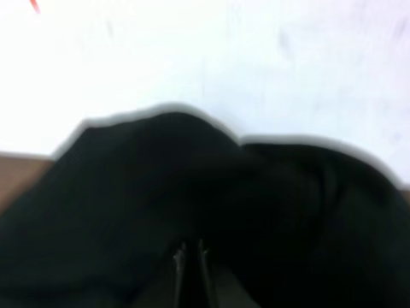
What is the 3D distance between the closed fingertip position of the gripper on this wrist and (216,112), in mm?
152

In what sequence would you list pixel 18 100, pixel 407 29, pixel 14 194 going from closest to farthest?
pixel 407 29, pixel 18 100, pixel 14 194

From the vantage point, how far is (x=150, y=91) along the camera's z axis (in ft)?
0.746

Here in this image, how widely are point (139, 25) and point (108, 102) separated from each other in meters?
0.081

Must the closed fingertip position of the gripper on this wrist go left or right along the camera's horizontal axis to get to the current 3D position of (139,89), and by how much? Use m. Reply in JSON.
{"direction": "left", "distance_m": 0.049}

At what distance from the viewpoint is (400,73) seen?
183mm

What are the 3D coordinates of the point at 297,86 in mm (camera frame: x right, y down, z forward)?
(66, -48, 202)

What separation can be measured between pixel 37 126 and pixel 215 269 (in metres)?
0.287

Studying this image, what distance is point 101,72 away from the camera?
22.4 centimetres

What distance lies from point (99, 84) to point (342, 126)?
200 millimetres

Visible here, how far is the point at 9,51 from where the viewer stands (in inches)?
8.90

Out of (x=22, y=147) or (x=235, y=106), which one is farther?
(x=22, y=147)

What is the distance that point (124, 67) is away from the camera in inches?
8.53

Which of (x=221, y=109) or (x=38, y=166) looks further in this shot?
(x=38, y=166)

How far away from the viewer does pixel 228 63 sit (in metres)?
0.199

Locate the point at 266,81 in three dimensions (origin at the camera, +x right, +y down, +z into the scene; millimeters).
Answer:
(45, -52, 203)

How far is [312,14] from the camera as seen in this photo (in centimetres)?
16.8

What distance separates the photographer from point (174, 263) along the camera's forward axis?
0.076 metres

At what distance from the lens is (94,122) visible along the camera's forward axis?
10.43 inches

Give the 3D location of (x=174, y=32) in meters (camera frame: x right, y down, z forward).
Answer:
(-0.022, -0.084, 0.191)

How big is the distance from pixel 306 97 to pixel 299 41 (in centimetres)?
4.2

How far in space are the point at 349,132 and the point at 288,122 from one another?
46 mm

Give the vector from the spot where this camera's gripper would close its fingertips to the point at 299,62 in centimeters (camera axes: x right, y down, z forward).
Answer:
(6.8, -9.6, 9.4)

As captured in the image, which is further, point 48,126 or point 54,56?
point 48,126

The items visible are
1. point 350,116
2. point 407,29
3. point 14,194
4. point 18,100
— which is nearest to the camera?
point 407,29

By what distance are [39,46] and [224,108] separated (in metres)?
0.158

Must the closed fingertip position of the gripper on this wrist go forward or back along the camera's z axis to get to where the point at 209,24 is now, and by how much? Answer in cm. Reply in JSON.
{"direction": "forward", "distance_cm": 8.8}
